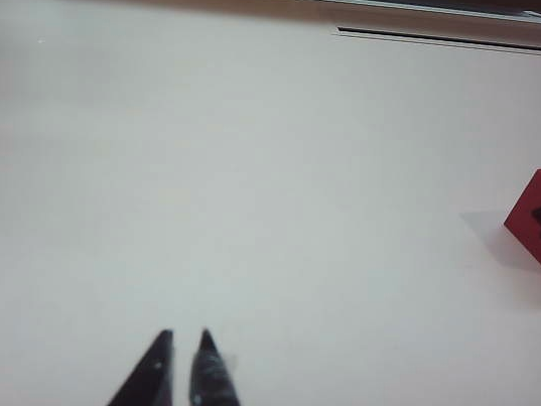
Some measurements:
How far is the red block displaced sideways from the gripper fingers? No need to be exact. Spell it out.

twenty-one centimetres right

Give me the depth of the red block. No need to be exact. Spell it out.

thirty-two centimetres

